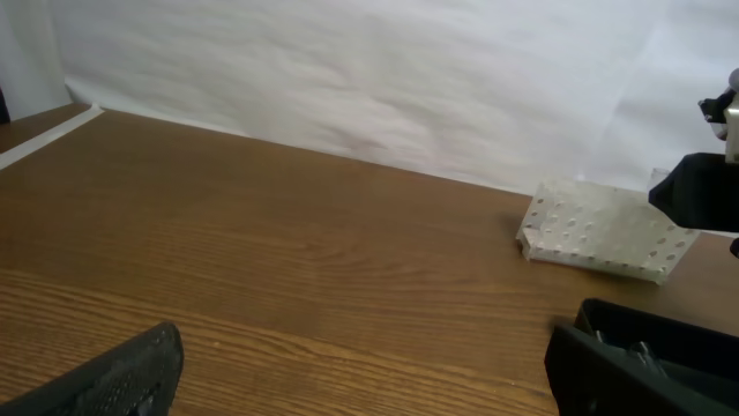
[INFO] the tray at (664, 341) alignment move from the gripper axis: Right 26.3 cm, down 18.4 cm.
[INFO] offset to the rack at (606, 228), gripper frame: Right 26.9 cm, down 14.2 cm, forward 33.0 cm.
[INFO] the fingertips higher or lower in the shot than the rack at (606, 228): Lower.
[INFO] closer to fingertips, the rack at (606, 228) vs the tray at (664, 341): The tray.
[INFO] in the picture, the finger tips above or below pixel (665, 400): Above.
